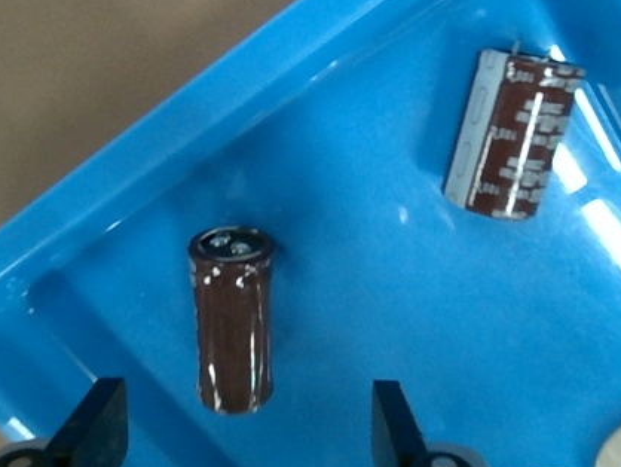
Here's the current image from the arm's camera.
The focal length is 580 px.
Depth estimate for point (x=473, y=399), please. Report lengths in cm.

23.2cm

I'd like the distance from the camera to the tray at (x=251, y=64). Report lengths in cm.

15.6cm

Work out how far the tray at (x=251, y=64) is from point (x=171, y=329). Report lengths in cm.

11.7cm

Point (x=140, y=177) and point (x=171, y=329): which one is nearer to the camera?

Point (x=140, y=177)

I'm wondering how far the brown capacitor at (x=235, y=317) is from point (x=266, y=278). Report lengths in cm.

1.6cm

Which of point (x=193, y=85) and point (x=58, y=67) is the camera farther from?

Point (x=58, y=67)

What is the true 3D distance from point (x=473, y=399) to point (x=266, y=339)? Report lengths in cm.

8.9cm

